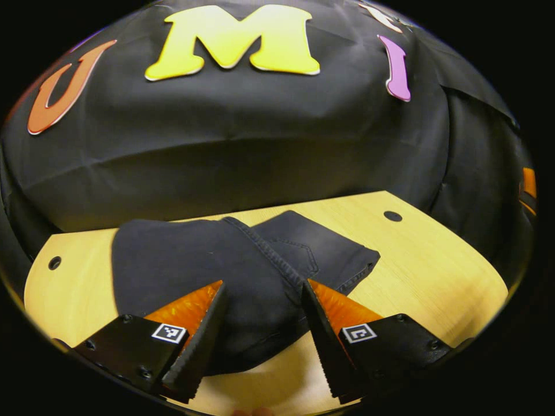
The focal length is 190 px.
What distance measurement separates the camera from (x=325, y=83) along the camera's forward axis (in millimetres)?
271

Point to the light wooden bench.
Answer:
(438, 271)

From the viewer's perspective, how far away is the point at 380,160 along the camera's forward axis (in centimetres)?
44.2

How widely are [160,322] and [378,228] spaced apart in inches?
15.09

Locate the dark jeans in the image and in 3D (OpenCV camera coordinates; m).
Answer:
(224, 271), at (-0.061, 0.085, 0.198)

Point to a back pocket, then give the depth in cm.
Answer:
[299, 257], 24.9 cm

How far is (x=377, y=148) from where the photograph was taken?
413 millimetres

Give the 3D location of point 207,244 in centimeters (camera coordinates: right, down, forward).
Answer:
(-9.6, 5.7, 23.9)

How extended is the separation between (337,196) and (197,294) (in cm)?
42.8

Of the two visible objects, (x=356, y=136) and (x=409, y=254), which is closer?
(x=409, y=254)

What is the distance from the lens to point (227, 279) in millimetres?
188

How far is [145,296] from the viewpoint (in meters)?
0.146

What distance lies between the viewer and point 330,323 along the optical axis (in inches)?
3.15

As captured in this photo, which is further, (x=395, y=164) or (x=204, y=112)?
(x=395, y=164)

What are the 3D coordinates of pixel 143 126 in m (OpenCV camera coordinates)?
(-0.213, -0.152, 0.213)

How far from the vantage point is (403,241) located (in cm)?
29.8

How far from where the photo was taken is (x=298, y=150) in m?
0.347

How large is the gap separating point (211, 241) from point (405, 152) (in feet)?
1.974

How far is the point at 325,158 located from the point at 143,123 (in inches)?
14.24

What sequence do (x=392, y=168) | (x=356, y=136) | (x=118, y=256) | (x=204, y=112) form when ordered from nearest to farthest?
(x=118, y=256), (x=204, y=112), (x=356, y=136), (x=392, y=168)
